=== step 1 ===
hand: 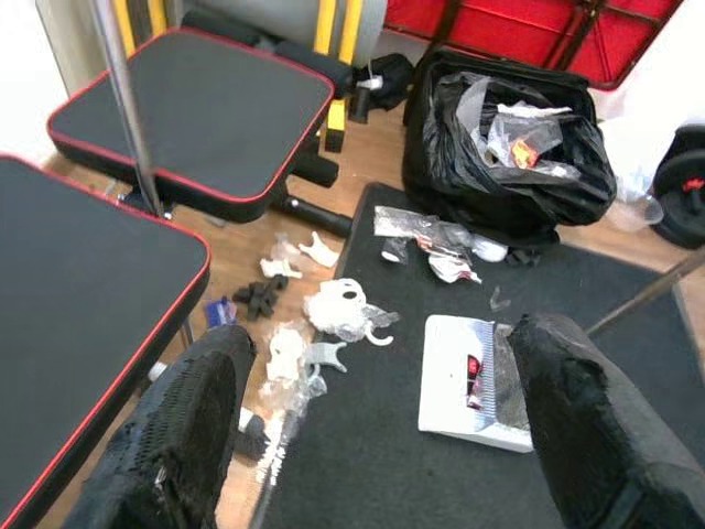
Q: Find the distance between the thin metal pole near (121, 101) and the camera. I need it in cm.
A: About 41.5 centimeters.
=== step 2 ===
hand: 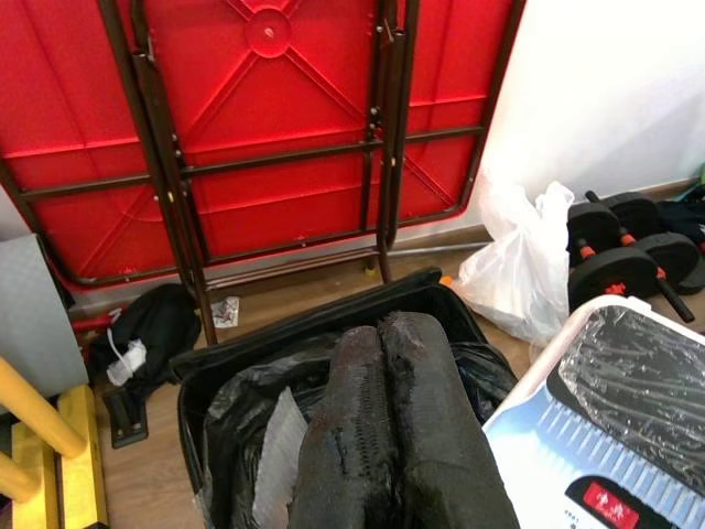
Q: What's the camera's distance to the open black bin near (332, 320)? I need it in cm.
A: About 68.1 centimeters.
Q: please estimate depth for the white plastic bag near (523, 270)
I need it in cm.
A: About 98.1 centimeters.
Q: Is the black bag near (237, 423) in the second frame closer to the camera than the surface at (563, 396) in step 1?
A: No.
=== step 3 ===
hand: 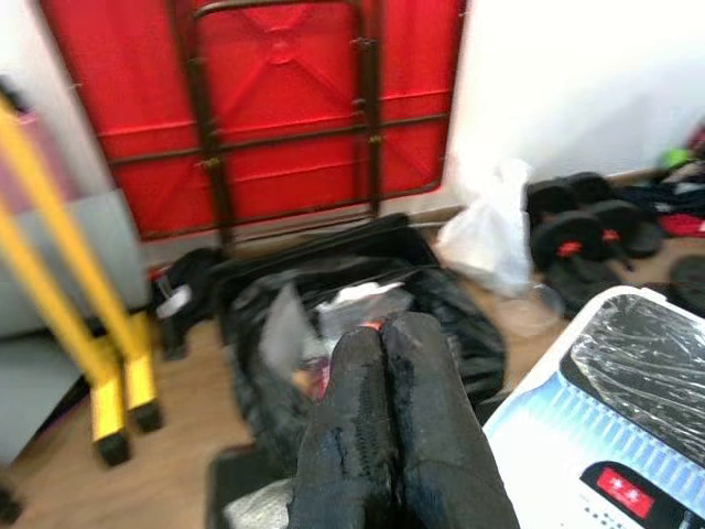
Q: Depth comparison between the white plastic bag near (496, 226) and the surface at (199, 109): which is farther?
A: The white plastic bag near (496, 226).
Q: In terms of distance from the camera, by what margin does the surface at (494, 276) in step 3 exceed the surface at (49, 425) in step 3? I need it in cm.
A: About 23.1 centimeters.
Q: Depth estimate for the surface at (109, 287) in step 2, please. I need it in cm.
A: About 83.7 centimeters.
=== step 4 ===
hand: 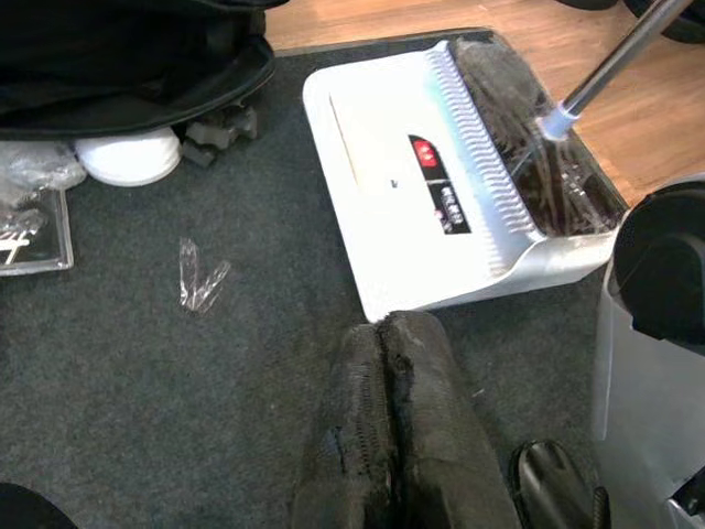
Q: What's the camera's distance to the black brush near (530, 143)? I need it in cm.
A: About 39.3 centimeters.
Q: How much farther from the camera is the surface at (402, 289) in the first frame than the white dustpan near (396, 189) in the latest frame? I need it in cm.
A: 59.5 centimeters.
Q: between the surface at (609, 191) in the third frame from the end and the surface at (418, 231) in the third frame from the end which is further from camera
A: The surface at (609, 191) in the third frame from the end.
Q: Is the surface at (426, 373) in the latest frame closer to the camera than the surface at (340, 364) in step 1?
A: Yes.
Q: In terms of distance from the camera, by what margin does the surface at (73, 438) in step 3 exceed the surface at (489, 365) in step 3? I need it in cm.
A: About 14.6 centimeters.
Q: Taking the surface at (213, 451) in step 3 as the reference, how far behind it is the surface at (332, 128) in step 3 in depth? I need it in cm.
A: About 14.9 centimeters.
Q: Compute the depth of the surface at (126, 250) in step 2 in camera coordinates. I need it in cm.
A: About 81.0 centimeters.
